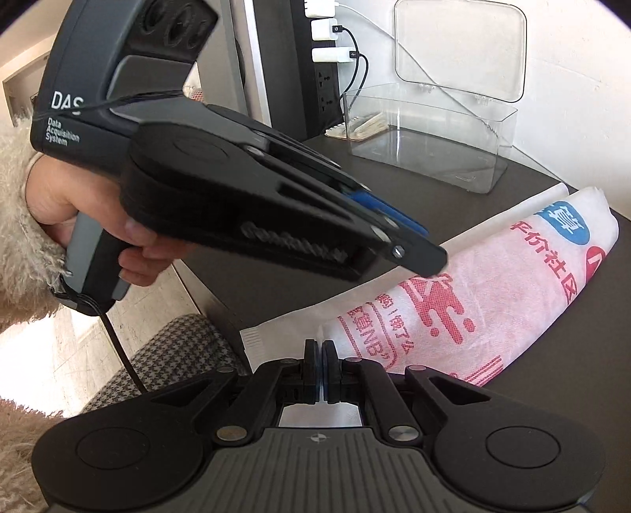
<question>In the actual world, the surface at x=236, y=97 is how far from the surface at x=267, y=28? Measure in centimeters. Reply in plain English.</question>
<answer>approx 15.1 centimeters</answer>
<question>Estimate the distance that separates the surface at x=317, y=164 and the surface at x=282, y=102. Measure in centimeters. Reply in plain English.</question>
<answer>They're about 44.0 centimeters apart.</answer>
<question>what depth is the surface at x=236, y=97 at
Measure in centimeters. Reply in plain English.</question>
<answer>Maybe 46.7 centimeters.</answer>
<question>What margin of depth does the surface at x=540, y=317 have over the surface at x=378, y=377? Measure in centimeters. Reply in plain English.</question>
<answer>Roughly 10.2 centimeters farther from the camera.</answer>
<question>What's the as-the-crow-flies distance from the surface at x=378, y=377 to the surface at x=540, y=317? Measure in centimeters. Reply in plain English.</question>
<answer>They're about 19.0 centimeters apart.</answer>
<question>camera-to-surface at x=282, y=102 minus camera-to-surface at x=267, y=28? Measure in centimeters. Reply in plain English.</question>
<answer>About 11.4 centimeters further away.</answer>
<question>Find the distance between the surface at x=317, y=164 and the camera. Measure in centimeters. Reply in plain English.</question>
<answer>Its depth is about 14.9 centimeters.</answer>
